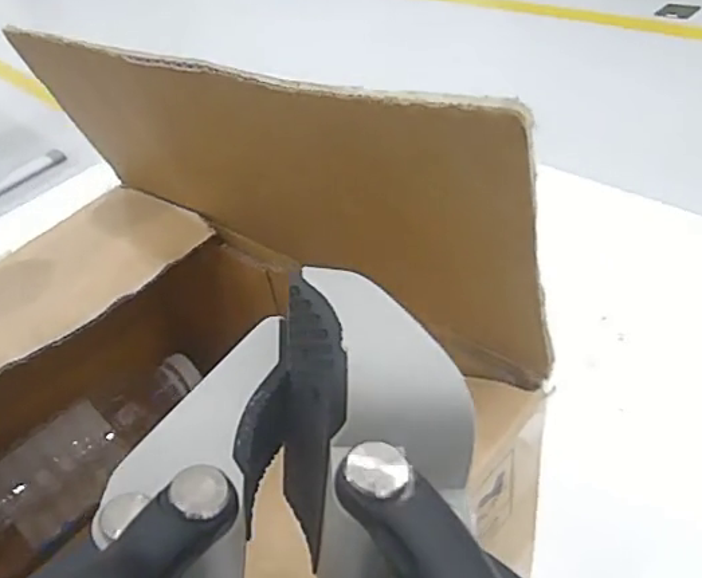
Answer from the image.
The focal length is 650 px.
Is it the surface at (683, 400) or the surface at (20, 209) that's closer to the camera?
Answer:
Checking the surface at (683, 400) against the surface at (20, 209), the one with less depth is the surface at (683, 400).
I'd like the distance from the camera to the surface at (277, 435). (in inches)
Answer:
Looking through the camera, the surface at (277, 435) is about 4.3 in away.
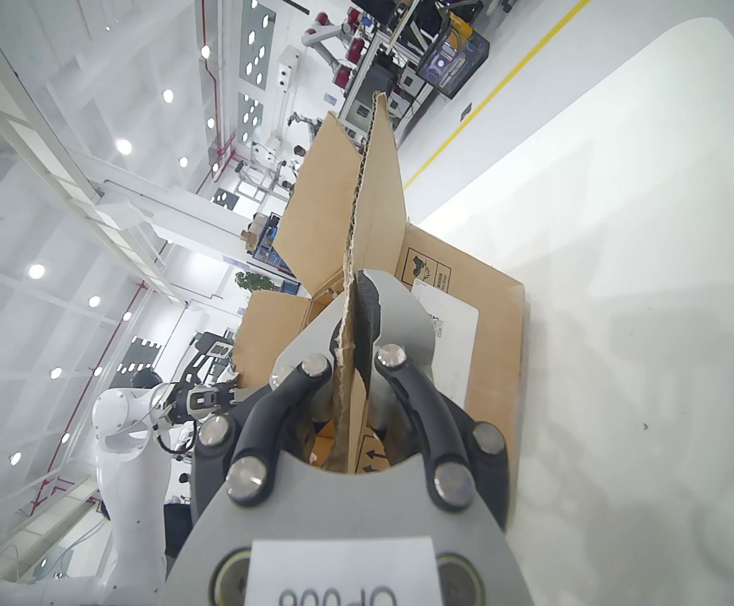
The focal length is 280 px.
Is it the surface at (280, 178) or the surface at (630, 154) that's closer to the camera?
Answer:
Checking the surface at (280, 178) against the surface at (630, 154), the one with less depth is the surface at (630, 154).
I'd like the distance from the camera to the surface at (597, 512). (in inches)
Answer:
Looking through the camera, the surface at (597, 512) is about 6.8 in away.
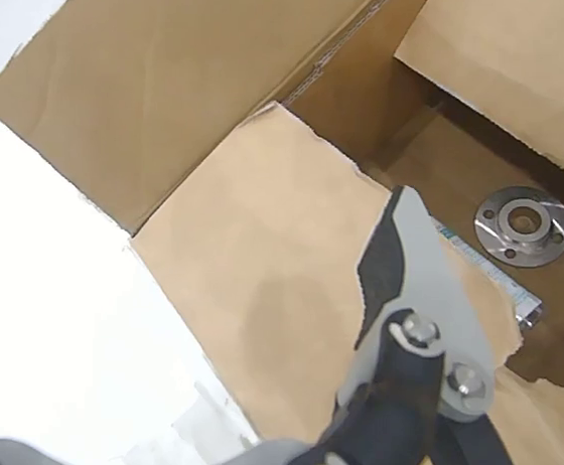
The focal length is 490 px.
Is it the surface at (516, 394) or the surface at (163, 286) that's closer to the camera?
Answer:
Checking the surface at (516, 394) against the surface at (163, 286), the one with less depth is the surface at (516, 394).
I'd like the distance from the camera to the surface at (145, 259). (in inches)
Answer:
Looking through the camera, the surface at (145, 259) is about 11.0 in away.
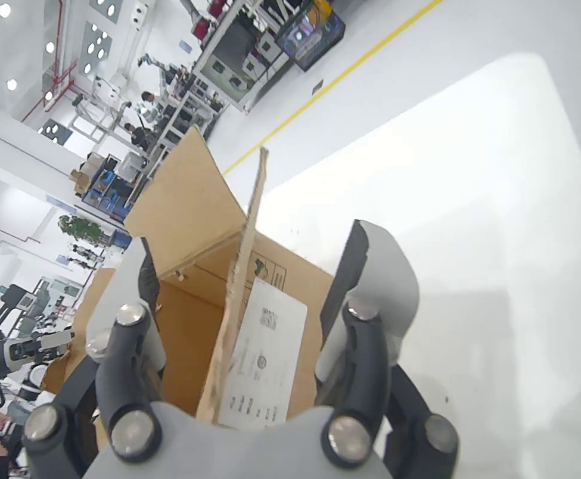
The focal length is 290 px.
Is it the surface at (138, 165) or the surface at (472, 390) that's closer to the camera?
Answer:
Checking the surface at (138, 165) against the surface at (472, 390), the one with less depth is the surface at (472, 390).
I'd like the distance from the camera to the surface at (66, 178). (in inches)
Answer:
Looking through the camera, the surface at (66, 178) is about 162.2 in away.
